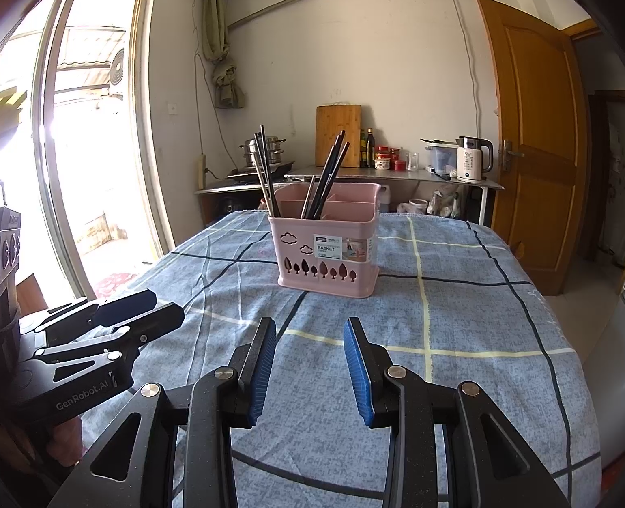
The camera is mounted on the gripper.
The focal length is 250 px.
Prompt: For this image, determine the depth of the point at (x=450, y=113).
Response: roughly 125.8 centimetres

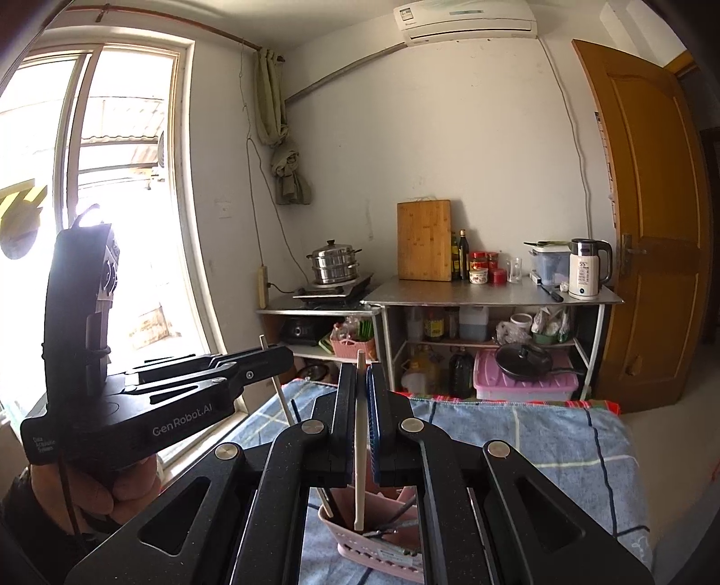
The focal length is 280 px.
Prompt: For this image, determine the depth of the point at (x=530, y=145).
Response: roughly 107.9 centimetres

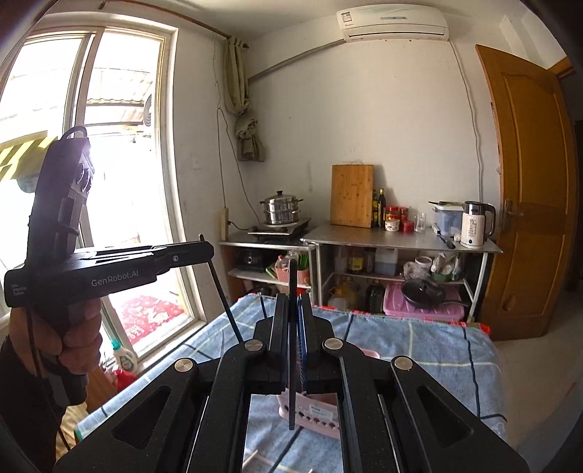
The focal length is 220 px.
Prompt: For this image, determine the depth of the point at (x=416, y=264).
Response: roughly 133.1 centimetres

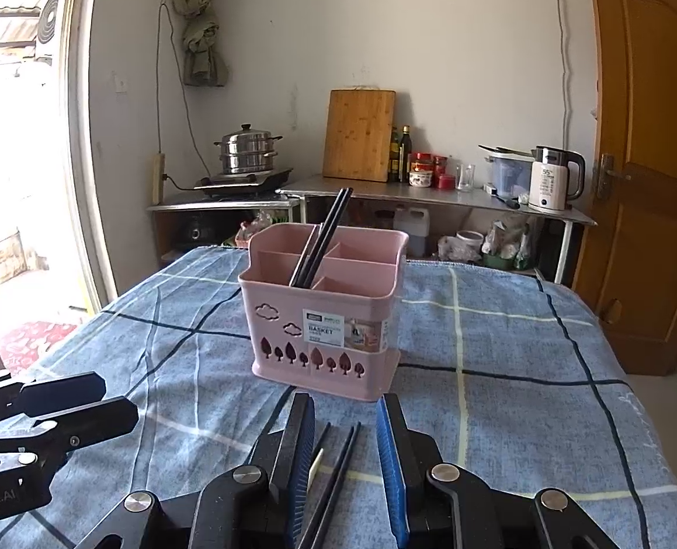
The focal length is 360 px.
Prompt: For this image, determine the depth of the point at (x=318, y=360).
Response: roughly 33.0 centimetres

